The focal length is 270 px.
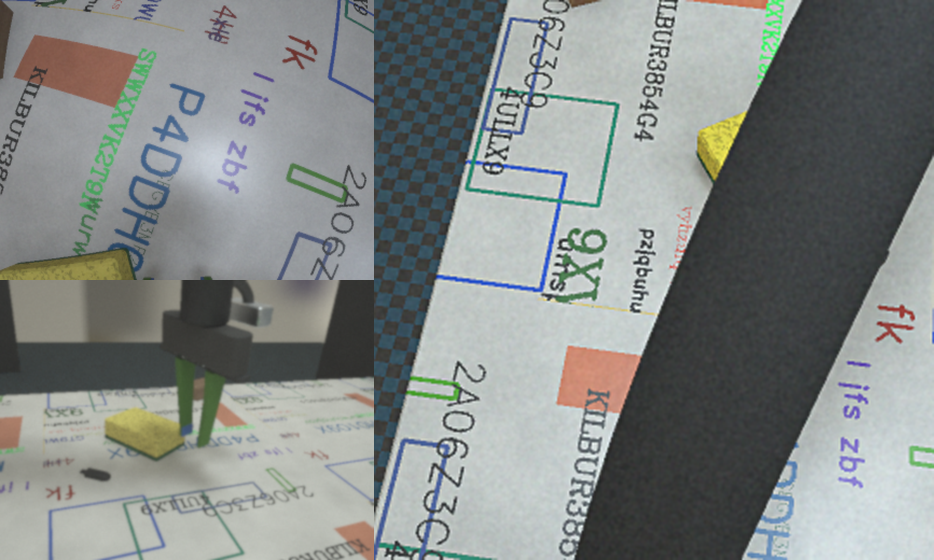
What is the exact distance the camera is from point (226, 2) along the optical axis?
200mm

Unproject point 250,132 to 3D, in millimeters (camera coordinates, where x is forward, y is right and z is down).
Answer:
(180, 44, -5)

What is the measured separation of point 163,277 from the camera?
0.164 m

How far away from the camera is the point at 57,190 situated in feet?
0.580

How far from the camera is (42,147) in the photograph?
18.3 cm

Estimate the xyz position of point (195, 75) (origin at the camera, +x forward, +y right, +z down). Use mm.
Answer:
(189, 6, -47)

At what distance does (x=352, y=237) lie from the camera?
16.5cm

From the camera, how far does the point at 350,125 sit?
0.180m

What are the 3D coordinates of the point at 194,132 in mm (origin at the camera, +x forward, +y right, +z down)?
(181, 5, -6)

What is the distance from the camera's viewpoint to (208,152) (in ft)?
0.586

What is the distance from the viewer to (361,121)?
18.0cm

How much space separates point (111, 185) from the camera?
0.176 metres
